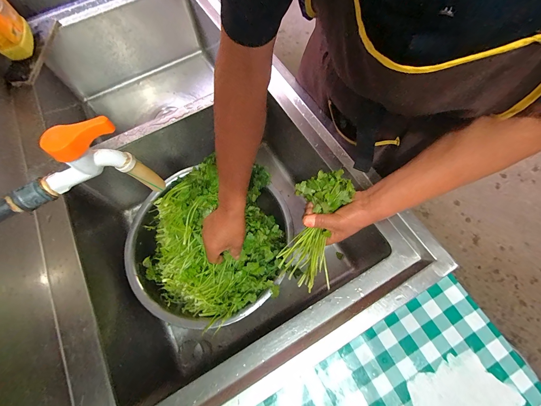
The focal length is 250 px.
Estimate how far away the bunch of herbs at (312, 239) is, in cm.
45.8
